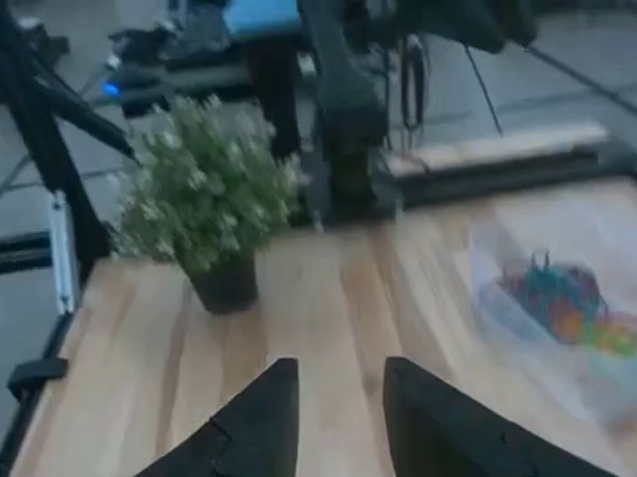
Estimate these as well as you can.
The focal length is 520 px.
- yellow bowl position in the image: No yellow bowl in view
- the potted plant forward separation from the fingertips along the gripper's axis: 34.8 cm
